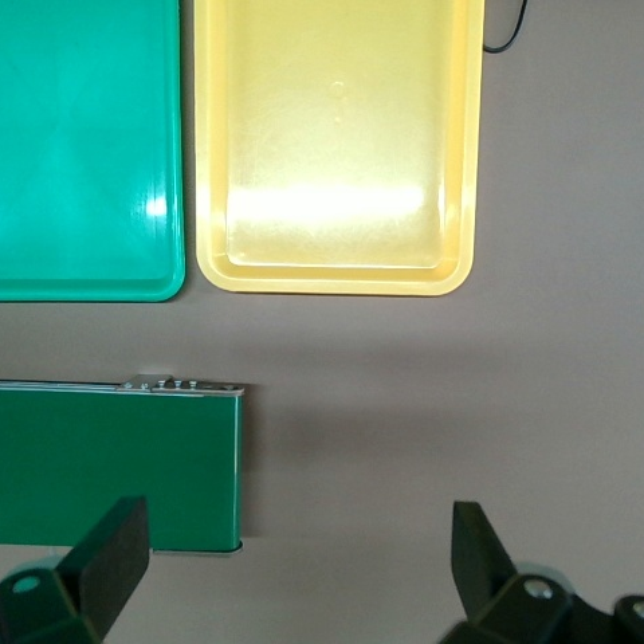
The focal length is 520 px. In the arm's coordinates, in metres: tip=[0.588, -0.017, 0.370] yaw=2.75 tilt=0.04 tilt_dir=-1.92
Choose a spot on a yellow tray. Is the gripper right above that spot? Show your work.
Yellow tray: at (337, 108)
Where the gripper would land: (325, 354)
Error right in the image ≈ 0.015 m
Error up in the image ≈ 0.243 m
Image right, in the arm's axes = (cos(yaw), sin(yaw)) = (cos(2.75), sin(2.75)) = (-0.924, 0.382)
Image up, in the arm's axes = (-sin(yaw), cos(yaw)) = (-0.382, -0.924)
Move = error right × image right + error up × image up = 0.015 × (-0.924, 0.382) + 0.243 × (-0.382, -0.924) = (-0.107, -0.219) m
Goal = tip + move = (0.588, -0.017) + (-0.107, -0.219) = (0.481, -0.236) m
Length of the move = √((-0.107)² + (-0.219)²) = 0.244 m
Lined up (within 0.02 m)? 0.244 ≥ 0.02, so no
